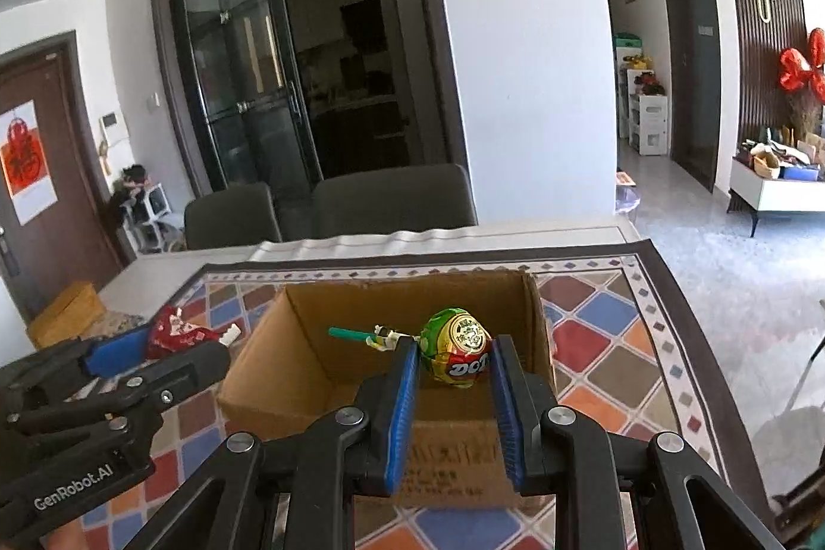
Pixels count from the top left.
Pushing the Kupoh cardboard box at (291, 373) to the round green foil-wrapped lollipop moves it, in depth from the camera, closer
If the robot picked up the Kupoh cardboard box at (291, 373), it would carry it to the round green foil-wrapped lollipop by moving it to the right in the frame.
